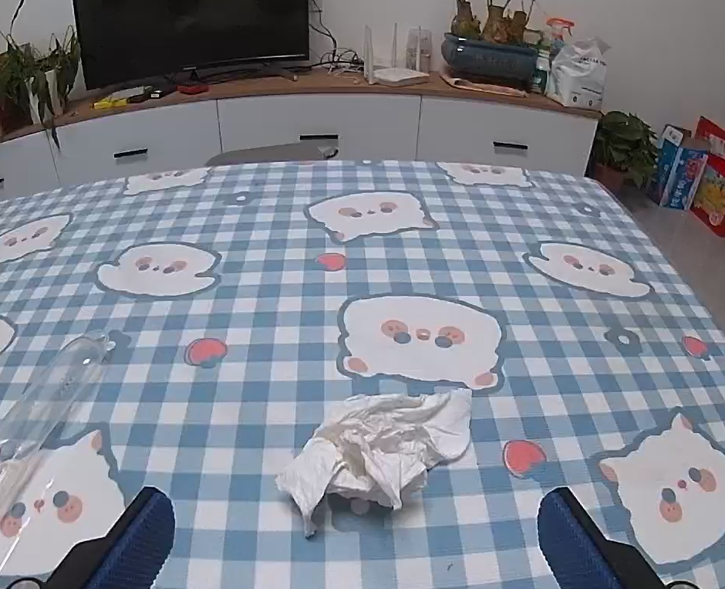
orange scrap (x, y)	not in view
pixel of the crumpled tissue	[380, 442]
the point at [649, 237] depth estimate	16.5 inches
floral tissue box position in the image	not in the image
the point at [81, 7] depth value	42.5 inches
